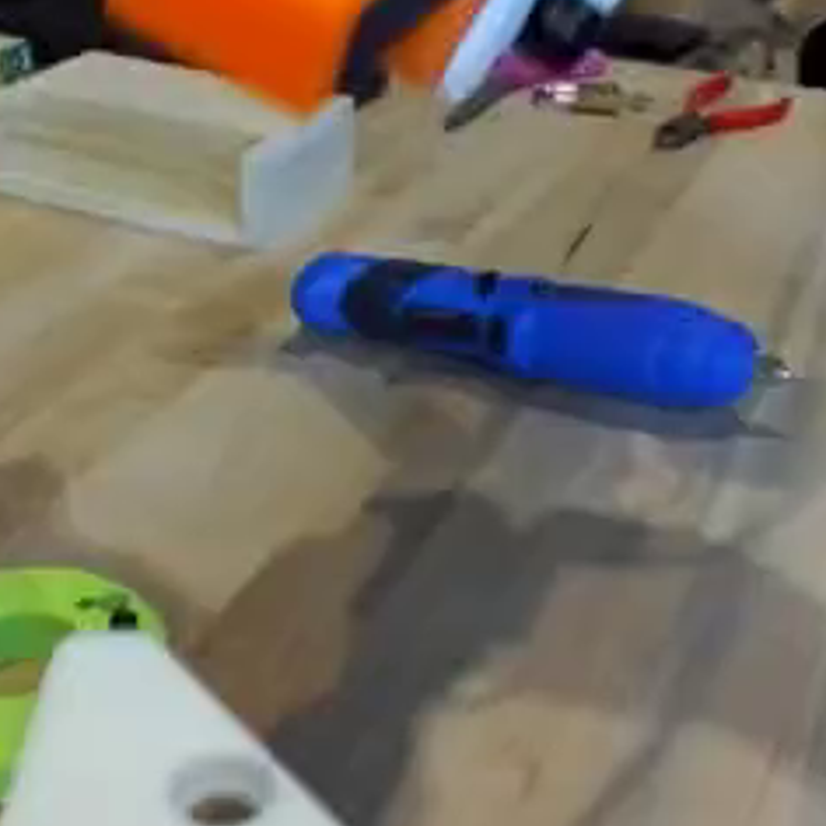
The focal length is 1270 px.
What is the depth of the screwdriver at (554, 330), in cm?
57.5
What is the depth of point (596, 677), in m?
0.41
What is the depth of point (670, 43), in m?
1.86
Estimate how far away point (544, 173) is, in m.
0.78
